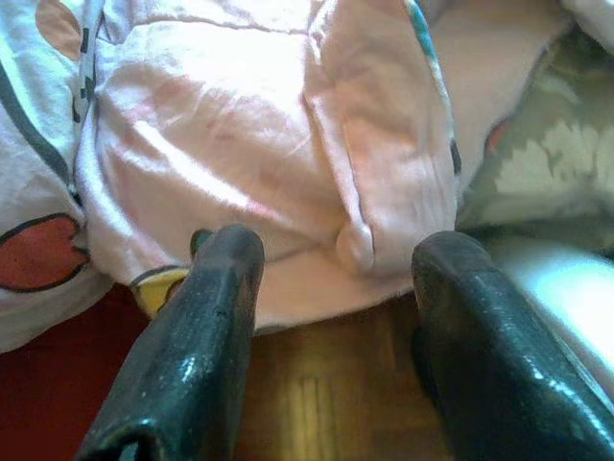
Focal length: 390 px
Query: The point at (390, 211) and the wooden floor seen at (316, 403): which one is nearer to the camera? Format: JSON
Result: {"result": "point at (390, 211)"}
Query: Quick one: depth of the point at (253, 182) in inches? Roughly is fine. Format: JSON
Result: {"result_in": 9}
Query: the depth at the point at (108, 215) in inches? Roughly is fine. Format: JSON
Result: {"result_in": 10}
Query: Tell me the distance between the camera and the point at (19, 231). [inches] Roughly is fine. Format: JSON
Result: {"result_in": 9}
Query: What's the range from the camera to the point at (300, 156) in inches? Roughly is fine. Format: JSON
Result: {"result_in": 9}
Query: What's the as-the-crow-flies distance from the point at (253, 182) to the wooden floor seen at (316, 403) in inches? Roughly is fine. Format: JSON
Result: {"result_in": 19}
